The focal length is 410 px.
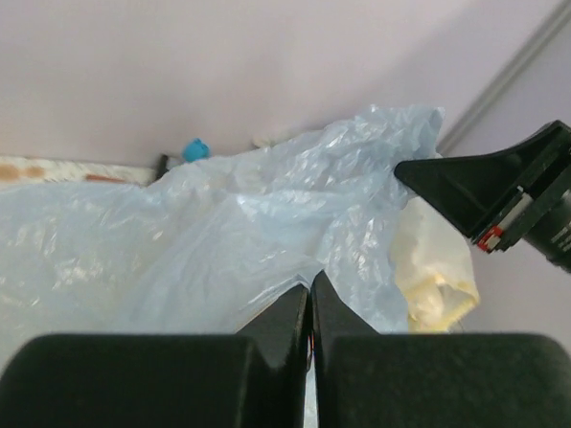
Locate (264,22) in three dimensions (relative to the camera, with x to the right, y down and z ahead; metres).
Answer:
(-0.031, -0.299, 0.649)

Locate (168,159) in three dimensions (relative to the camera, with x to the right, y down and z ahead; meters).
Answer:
(-0.227, -0.106, 0.826)

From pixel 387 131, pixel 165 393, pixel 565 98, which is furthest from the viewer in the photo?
pixel 565 98

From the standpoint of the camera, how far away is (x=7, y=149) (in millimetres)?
728

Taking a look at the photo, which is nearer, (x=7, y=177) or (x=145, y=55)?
(x=145, y=55)

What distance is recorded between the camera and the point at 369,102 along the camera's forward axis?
85.4cm

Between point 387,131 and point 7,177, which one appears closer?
point 387,131

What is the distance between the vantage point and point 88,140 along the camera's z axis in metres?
0.754

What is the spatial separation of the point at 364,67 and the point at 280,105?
176 millimetres

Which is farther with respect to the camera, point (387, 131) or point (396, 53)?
point (396, 53)

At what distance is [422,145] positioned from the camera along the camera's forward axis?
30.9 centimetres

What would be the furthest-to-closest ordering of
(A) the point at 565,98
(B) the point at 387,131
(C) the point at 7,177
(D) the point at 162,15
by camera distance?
(A) the point at 565,98, (C) the point at 7,177, (D) the point at 162,15, (B) the point at 387,131

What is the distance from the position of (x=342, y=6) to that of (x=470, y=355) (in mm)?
720

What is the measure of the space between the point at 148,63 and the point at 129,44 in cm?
4.0

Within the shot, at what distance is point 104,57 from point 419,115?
52.4 cm

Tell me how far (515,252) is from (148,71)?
0.814 meters

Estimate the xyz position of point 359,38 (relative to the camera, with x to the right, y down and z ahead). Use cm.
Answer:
(13.2, -30.9, 71.8)

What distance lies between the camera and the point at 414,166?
0.313 m

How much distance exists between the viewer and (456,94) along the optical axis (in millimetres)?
899

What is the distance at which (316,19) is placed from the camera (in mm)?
666

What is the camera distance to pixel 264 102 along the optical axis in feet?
2.572

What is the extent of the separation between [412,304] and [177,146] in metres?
0.543

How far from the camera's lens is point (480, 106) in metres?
0.934
